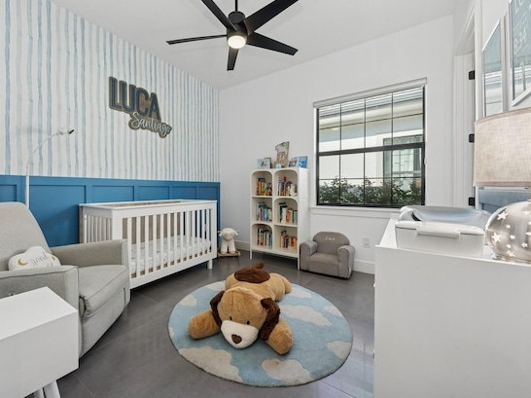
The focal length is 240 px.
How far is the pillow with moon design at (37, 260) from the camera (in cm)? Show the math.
Opposite edges: (8, 265), (59, 260)
True size ≈ 34.0 cm
Apparent size = √((59 − 8)² + (265 − 260)²) = 51 px
Depth = focal length × true size ÷ apparent size = 240 × 34.0 ÷ 51 = 160.0 cm
